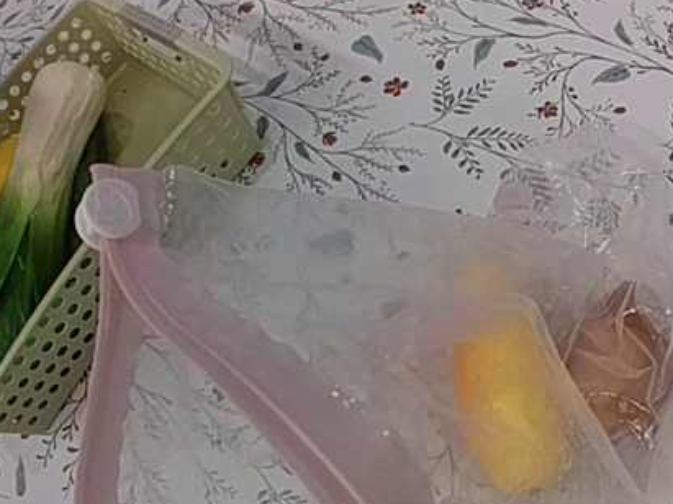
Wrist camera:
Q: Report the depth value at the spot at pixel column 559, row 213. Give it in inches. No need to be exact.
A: 13 in, roughly.
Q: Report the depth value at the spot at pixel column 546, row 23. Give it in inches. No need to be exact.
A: 15 in, roughly.
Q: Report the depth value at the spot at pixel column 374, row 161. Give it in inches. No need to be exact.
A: 14 in, roughly.
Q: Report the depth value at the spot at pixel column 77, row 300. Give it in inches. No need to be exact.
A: 12 in, roughly.
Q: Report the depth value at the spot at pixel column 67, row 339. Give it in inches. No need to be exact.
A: 13 in, roughly.
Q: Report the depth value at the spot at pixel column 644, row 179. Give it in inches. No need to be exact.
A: 12 in, roughly.
